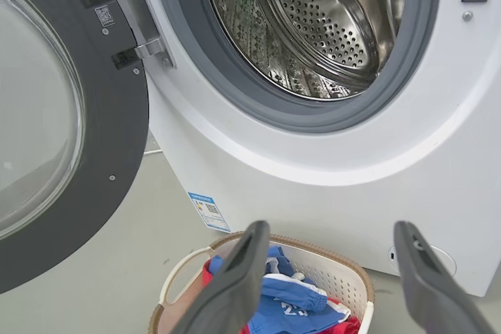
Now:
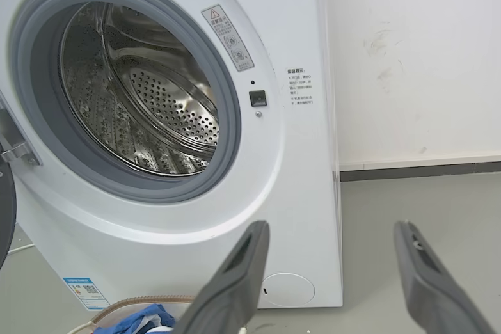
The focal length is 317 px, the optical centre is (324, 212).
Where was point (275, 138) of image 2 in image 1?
[481, 56]
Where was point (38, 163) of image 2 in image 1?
[171, 64]
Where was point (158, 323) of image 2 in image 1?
[275, 267]
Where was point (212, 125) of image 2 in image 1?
[355, 41]
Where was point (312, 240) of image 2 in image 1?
[480, 212]
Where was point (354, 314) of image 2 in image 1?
[495, 308]
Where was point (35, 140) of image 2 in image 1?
[170, 37]
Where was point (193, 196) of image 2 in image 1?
[339, 128]
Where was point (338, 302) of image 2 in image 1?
[481, 291]
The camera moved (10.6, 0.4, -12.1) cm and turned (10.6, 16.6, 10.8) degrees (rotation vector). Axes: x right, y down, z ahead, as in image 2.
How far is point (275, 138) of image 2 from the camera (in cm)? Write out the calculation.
Match in image 1: (481, 56)
Lens distortion: small
Corrected for the turn = (481, 56) rotated by (-10.6, -16.6, -10.8) degrees = (351, 118)
Disparity in x = 351 - 275 = 76 px
Pixels from centre = 351 - 324 = 27 px
Depth = (focal length * move right - pixels from centre * move ahead) / disparity = (317 * 10.6 - 27 * (-12.1)) / 76 = (3360.2 - (-326.7)) / 76 = 3686.9 / 76 = 48.5 cm
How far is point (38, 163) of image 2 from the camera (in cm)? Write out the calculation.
Match in image 1: (171, 64)
Lens distortion: too large to triangulate
Estimated depth ~ 52.6 cm
